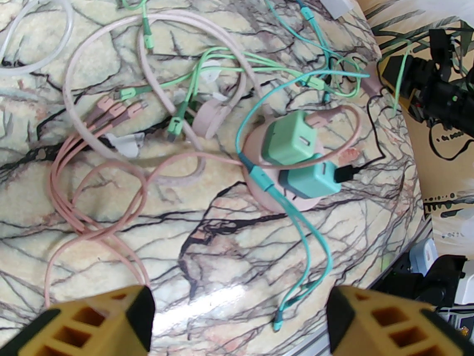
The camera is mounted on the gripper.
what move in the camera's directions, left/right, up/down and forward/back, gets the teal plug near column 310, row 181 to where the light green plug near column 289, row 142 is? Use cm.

left 2, then up 3, then back 1

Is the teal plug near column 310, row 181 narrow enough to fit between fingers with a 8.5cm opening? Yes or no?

yes

